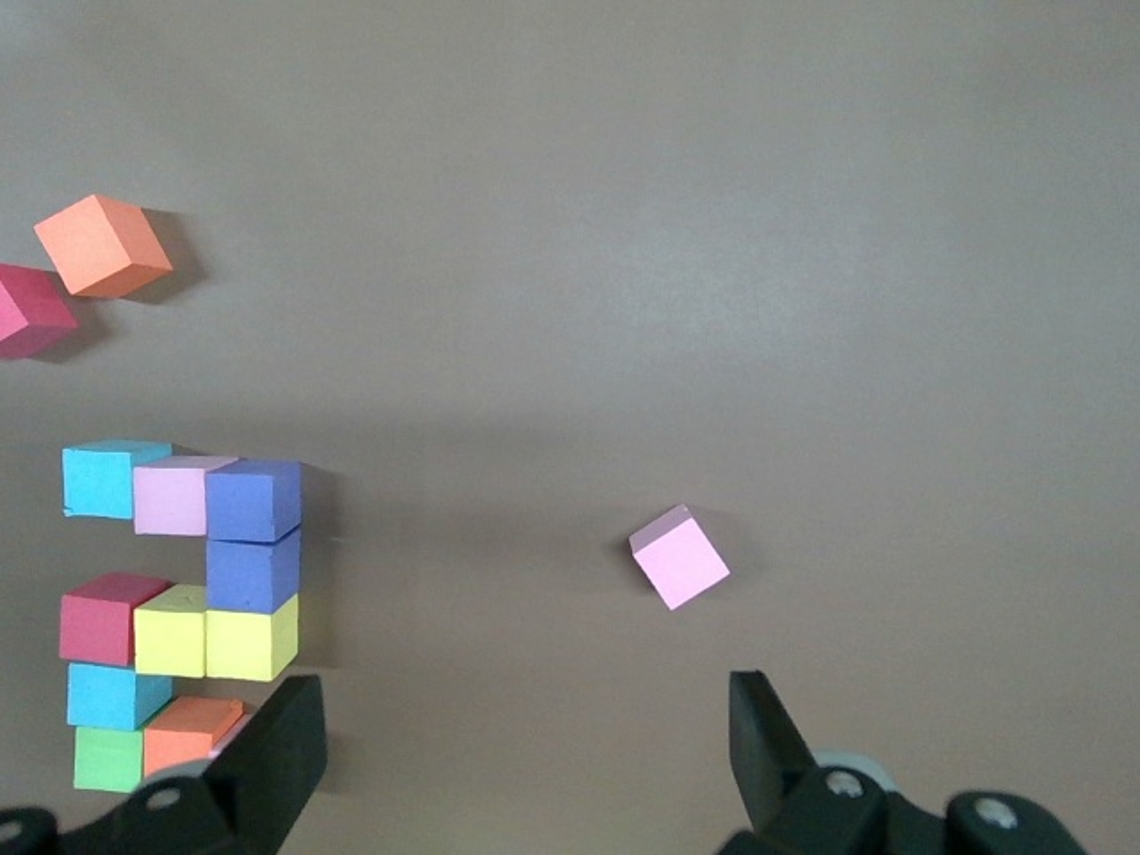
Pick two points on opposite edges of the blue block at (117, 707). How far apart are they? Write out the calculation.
Physical size ≈ 5.6 cm
Opposite edges: (115, 729), (121, 669)
Size in pixels = √((121 − 115)² + (729 − 669)²) = 60 px
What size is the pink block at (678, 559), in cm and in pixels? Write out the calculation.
Physical size ≈ 7.1 cm
Opposite edges: (654, 522), (700, 592)
Size in pixels = √((700 − 654)² + (592 − 522)²) = 84 px
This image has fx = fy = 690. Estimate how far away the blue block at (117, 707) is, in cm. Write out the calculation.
Distance from the camera = focal length × physical size ÷ size in pixels = 690 × 5.6 ÷ 60 = 64.4 cm
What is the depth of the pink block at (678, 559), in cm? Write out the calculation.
Distance from the camera = focal length × physical size ÷ size in pixels = 690 × 7.1 ÷ 84 = 58.3 cm
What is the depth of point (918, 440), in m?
0.62
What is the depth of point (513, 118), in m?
0.60
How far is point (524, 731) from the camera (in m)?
0.67
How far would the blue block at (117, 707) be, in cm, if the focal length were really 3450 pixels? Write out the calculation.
Distance from the camera = focal length × physical size ÷ size in pixels = 3450 × 5.6 ÷ 60 = 322.0 cm
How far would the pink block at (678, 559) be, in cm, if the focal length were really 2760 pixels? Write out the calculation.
Distance from the camera = focal length × physical size ÷ size in pixels = 2760 × 7.1 ÷ 84 = 233.3 cm
